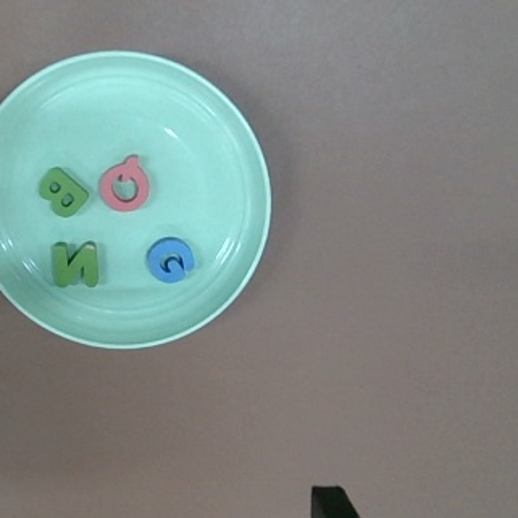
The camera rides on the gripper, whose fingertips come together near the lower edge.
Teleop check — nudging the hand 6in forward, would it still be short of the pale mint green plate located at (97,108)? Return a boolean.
true
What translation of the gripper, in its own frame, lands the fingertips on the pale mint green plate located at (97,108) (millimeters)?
left 33mm, then up 137mm, then forward 264mm
